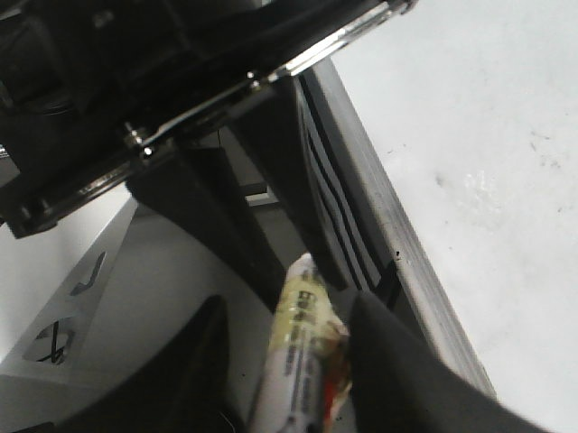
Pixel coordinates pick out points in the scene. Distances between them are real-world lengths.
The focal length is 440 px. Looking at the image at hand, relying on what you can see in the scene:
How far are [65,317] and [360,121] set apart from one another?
1.187ft

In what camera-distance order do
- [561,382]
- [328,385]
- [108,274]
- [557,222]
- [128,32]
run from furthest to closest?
[108,274]
[557,222]
[561,382]
[128,32]
[328,385]

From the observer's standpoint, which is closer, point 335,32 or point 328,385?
point 328,385

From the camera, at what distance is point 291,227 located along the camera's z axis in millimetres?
205

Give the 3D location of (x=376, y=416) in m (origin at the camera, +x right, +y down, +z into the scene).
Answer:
(0.017, 0.042, 0.089)

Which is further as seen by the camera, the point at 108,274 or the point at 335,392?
the point at 108,274

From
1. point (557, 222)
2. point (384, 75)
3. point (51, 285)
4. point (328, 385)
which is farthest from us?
point (51, 285)

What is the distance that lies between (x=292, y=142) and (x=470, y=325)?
16.7 centimetres

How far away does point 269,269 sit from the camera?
0.159m

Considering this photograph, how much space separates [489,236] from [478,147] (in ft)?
0.194

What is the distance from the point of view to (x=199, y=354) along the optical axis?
82 mm

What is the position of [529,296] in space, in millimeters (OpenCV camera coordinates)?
(124, 47, 233)

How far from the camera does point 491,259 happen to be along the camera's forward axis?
0.252 m

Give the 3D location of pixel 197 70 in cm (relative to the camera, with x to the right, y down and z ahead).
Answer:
(-2.9, -4.1, 13.5)

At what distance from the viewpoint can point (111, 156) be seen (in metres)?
0.149

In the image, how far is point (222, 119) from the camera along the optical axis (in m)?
0.145

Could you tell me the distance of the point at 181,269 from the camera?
1.294 m

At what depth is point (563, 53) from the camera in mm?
259

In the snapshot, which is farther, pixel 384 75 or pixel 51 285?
pixel 51 285

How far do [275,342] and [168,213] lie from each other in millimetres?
66

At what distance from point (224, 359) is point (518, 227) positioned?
0.202 metres

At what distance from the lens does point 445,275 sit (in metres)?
0.268

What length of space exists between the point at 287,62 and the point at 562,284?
0.595 feet
